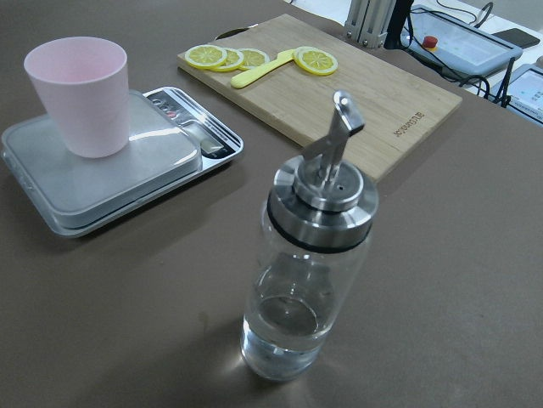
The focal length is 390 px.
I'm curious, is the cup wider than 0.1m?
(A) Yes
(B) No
B
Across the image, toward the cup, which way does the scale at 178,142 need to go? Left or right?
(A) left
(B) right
A
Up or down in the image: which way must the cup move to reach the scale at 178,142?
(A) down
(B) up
A
